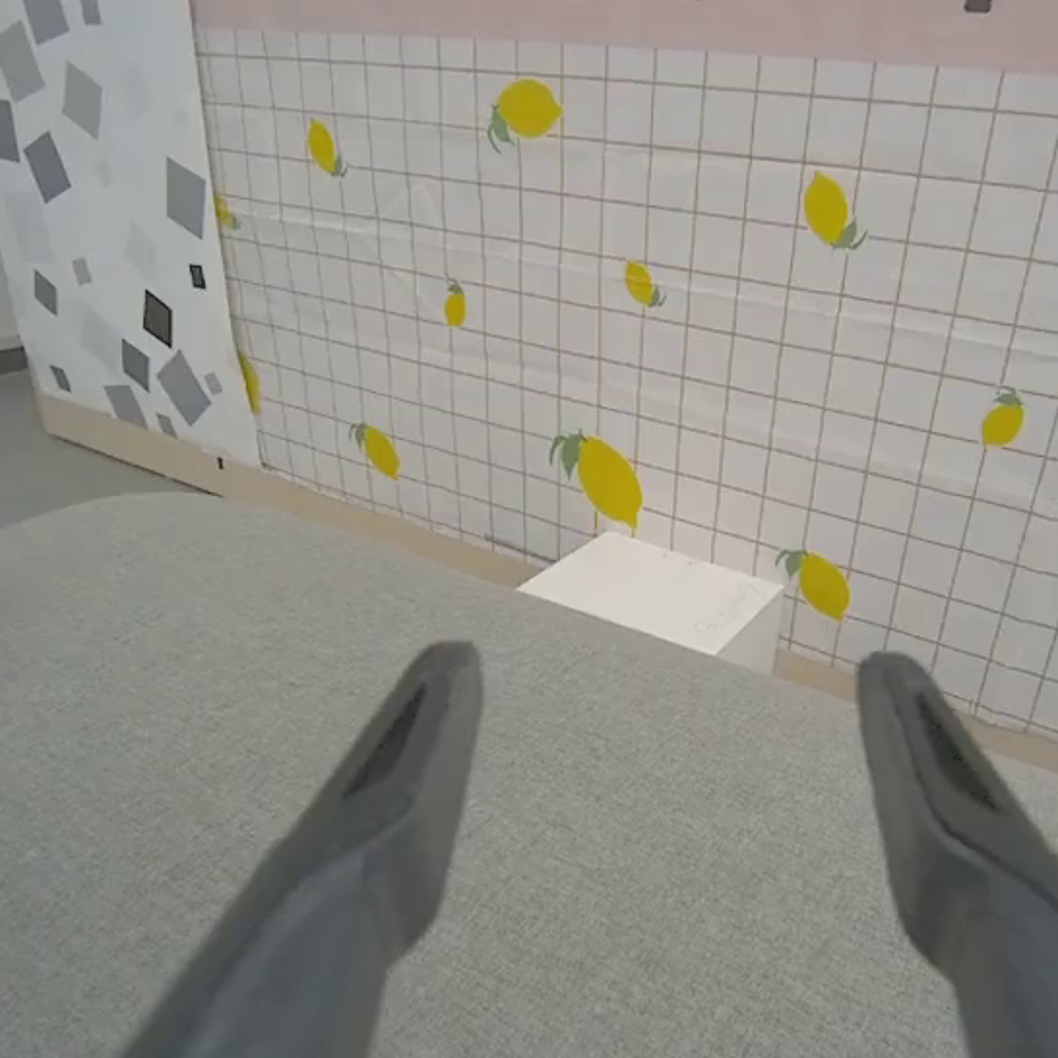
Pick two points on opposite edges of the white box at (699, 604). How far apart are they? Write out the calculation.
True size ≈ 24.4 cm
Edge pixels: (562, 558), (778, 631)
Size in pixels = √((778 - 562)² + (631 - 558)²) = 228 px
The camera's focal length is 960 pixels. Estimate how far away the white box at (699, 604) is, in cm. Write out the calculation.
Distance from the camera = focal length · true size / size in pixels = 960 · 24.4 / 228 = 102.7 cm
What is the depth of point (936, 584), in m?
0.903
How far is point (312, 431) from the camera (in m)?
1.283
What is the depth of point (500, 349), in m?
1.066
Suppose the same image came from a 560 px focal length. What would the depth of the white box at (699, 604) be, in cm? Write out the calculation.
Distance from the camera = focal length · true size / size in pixels = 560 · 24.4 / 228 = 59.9 cm
